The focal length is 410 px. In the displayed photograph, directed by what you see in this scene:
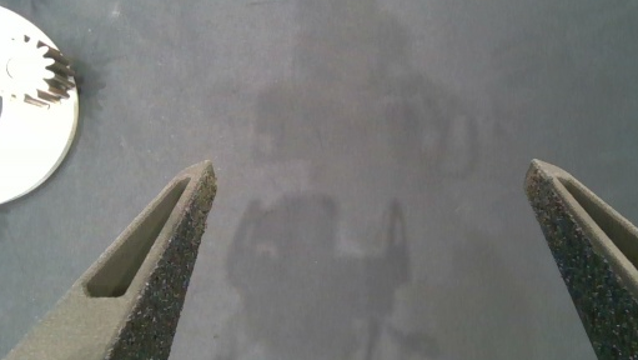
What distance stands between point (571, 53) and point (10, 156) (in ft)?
1.37

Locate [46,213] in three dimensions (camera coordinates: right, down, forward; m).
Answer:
(-0.188, 0.023, 0.285)

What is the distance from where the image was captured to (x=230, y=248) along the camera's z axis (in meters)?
0.29

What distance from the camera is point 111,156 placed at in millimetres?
289

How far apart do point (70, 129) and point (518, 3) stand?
0.34 meters

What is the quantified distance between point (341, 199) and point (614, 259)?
0.22 meters

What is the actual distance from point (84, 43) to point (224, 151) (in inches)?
4.87

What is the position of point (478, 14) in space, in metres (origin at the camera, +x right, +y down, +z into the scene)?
(0.123, -0.127, 0.311)

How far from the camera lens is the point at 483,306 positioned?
0.30 m

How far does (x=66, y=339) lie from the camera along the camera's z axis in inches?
2.71

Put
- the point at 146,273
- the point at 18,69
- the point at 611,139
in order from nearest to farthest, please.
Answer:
the point at 146,273
the point at 18,69
the point at 611,139

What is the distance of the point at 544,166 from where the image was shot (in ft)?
0.37

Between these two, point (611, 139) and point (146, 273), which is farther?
point (611, 139)

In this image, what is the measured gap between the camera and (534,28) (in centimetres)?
31.3

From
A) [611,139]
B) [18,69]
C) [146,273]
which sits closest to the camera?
[146,273]

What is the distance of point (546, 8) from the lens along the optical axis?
31.5 centimetres

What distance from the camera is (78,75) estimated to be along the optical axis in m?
0.29

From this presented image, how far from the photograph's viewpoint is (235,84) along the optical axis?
29.7 cm

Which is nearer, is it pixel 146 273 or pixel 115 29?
pixel 146 273

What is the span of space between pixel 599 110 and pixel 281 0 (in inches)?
10.30

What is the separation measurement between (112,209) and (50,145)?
59mm

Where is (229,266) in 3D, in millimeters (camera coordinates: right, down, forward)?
(-64, 62, 289)

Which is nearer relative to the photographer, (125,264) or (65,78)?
(125,264)
